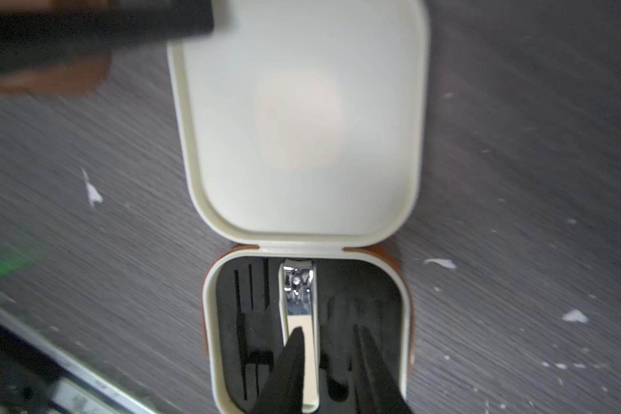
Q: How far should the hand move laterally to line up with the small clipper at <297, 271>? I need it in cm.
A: Should be 2.2cm to the left.
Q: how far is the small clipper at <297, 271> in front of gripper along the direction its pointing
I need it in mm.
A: Approximately 32mm.
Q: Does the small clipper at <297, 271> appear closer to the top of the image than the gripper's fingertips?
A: Yes.
